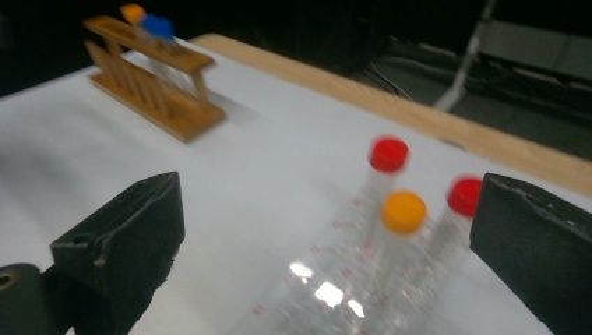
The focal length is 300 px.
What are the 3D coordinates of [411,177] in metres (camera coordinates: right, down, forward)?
(0.126, 0.011, 0.327)

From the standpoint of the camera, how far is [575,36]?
1194 millimetres

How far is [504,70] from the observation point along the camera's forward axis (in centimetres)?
171.8

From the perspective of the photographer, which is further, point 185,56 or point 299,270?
point 185,56

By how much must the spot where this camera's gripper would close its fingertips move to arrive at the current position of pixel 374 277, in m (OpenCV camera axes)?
(0.038, 0.055, 0.064)

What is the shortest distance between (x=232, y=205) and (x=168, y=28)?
20.9 cm

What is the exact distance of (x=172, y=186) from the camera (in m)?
0.081

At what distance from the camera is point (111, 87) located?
43.7cm

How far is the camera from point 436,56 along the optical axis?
1.927 m

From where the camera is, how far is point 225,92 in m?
0.453

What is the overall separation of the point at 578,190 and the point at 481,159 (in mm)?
109

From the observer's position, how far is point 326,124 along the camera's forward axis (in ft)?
1.300

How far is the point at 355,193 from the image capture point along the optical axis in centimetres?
31.3

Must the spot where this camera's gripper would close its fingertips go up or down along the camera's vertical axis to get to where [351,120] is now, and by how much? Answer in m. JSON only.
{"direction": "up", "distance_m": 0.071}

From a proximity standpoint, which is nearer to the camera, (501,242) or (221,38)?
(501,242)

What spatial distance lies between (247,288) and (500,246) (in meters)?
0.201

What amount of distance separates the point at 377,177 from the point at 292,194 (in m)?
0.146

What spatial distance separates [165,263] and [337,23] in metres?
1.560

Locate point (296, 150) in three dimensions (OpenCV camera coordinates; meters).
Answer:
(0.002, -0.021, 0.360)

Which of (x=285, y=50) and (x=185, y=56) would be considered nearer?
(x=185, y=56)

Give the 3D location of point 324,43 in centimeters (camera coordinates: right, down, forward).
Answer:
(14.9, -62.1, 151.3)

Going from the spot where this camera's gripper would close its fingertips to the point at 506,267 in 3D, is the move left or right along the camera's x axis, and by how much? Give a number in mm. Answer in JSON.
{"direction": "right", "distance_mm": 46}

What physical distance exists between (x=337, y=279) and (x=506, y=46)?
5.286 ft

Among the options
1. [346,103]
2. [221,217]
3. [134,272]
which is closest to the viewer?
[134,272]

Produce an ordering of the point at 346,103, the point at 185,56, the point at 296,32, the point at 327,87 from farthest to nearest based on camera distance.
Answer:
the point at 296,32 → the point at 327,87 → the point at 346,103 → the point at 185,56

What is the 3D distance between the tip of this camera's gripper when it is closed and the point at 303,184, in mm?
209

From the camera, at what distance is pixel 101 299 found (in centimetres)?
5.7
